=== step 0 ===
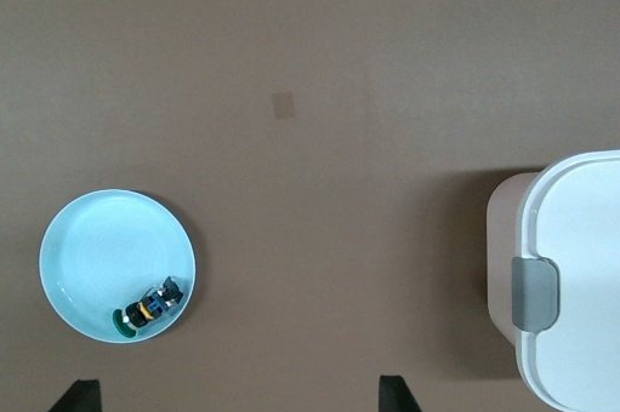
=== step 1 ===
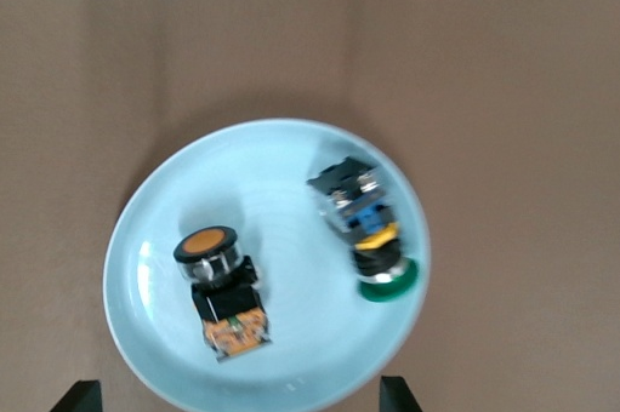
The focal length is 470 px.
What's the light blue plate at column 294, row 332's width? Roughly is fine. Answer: 7 inches
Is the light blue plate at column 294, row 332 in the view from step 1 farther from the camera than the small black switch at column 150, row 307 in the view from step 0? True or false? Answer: False
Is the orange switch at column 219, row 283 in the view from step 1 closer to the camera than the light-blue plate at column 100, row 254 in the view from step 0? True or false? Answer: True
